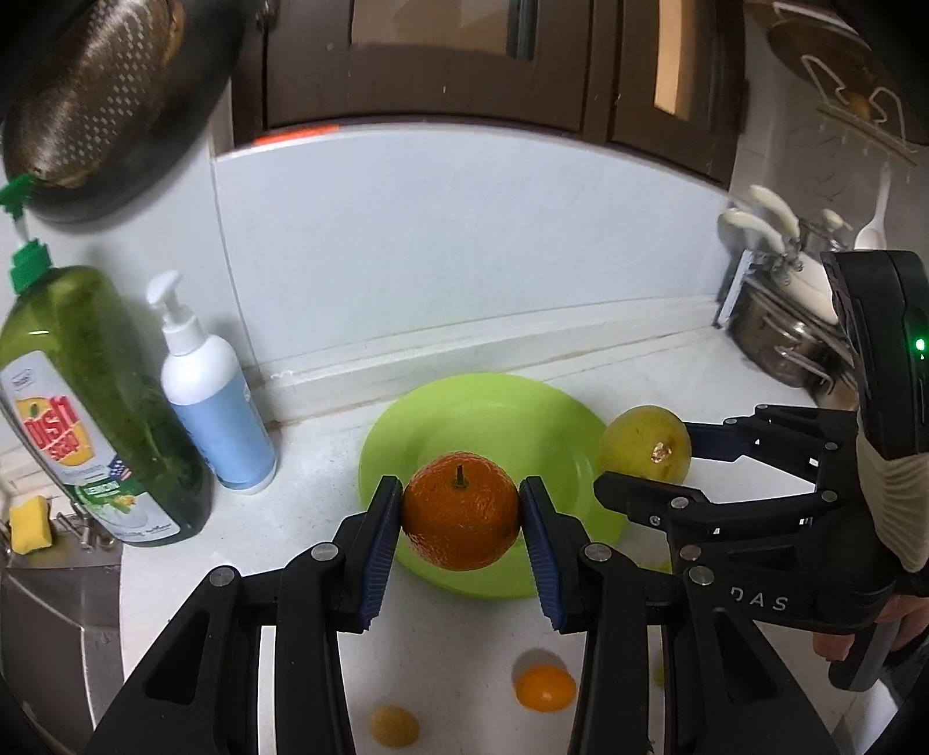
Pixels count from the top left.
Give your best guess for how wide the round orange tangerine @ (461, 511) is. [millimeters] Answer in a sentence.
Side to side, the width of the round orange tangerine @ (461, 511) is about 37mm.

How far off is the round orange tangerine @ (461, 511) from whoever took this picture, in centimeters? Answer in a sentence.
In camera coordinates, the round orange tangerine @ (461, 511) has a depth of 10.0cm.

